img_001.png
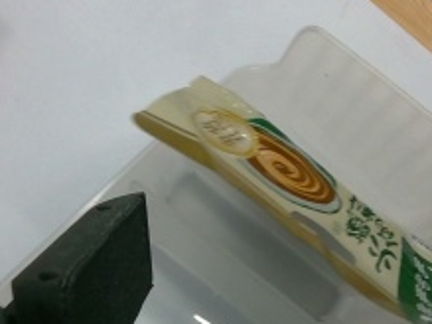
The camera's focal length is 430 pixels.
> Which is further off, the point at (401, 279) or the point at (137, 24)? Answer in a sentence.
That's the point at (137, 24).
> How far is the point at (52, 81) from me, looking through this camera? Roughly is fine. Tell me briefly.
28 centimetres from the camera.
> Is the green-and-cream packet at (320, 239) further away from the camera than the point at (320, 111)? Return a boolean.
false
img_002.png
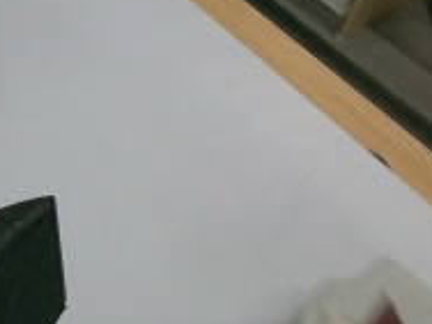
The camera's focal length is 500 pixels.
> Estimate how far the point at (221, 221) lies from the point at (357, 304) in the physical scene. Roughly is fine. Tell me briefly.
Roughly 13 centimetres in a straight line.
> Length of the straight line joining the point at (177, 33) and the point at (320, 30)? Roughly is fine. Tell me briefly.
Looks like 122 centimetres.
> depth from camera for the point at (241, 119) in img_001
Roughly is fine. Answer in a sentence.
That's 15 centimetres.
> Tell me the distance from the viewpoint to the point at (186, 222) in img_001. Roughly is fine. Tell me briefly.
About 26 centimetres.
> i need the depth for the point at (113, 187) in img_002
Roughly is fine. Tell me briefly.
42 centimetres.
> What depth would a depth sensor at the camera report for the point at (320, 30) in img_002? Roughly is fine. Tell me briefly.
Somewhere near 168 centimetres.
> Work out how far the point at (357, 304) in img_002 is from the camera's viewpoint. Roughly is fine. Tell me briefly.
Close to 39 centimetres.
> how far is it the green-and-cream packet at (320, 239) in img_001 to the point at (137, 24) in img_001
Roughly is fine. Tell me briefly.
24 centimetres
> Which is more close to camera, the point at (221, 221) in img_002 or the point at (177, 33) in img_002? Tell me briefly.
The point at (221, 221) in img_002.
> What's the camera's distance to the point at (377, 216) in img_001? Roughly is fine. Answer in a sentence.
I'd say 15 centimetres.
